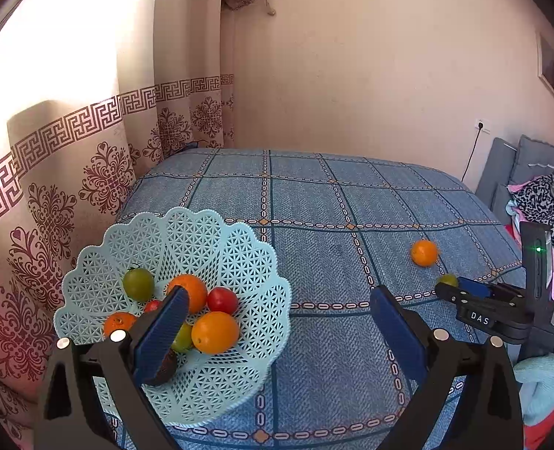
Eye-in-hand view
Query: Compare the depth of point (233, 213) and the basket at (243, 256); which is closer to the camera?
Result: the basket at (243, 256)
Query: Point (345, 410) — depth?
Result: 137 mm
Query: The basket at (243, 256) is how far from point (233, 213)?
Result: 114 mm
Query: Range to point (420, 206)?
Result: 381 mm
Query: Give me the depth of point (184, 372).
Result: 153 mm
